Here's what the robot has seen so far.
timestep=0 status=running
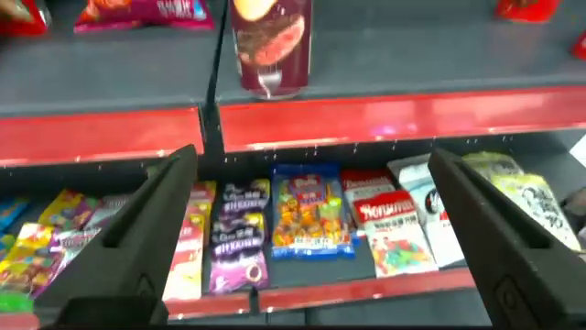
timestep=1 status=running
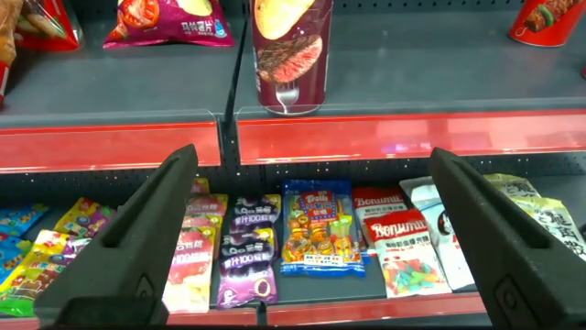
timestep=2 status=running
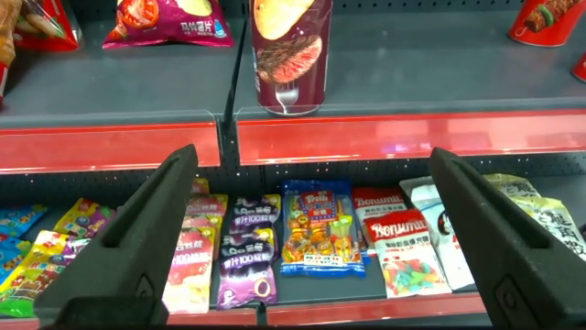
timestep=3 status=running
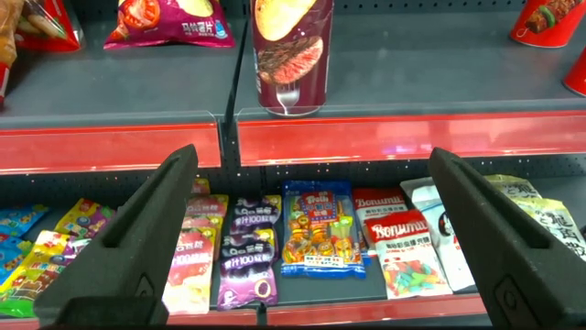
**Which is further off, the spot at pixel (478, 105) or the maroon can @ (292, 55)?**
That would be the spot at pixel (478, 105).

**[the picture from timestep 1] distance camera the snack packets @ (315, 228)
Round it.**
Depth: 25 inches.

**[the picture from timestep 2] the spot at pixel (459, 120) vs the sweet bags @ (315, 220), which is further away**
The sweet bags @ (315, 220) sits farther back.

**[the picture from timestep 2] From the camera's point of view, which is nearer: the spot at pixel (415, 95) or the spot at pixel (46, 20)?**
Pretty sure it's the spot at pixel (415, 95).

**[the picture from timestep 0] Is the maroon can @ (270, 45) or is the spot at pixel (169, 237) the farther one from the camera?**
It's the maroon can @ (270, 45).

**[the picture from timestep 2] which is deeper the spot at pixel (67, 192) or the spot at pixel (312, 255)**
It would be the spot at pixel (67, 192).

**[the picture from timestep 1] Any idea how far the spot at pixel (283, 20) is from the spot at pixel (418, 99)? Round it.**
My estimate is 6 inches.

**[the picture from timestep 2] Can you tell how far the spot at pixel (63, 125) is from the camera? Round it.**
It's roughly 10 inches from the lens.

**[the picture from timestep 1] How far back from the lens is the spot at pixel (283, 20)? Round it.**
Somewhere near 9 inches.

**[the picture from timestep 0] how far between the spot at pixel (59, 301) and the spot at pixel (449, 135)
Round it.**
Roughly 12 inches.

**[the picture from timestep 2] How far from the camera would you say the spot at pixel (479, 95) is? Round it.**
The spot at pixel (479, 95) sits about 12 inches away.

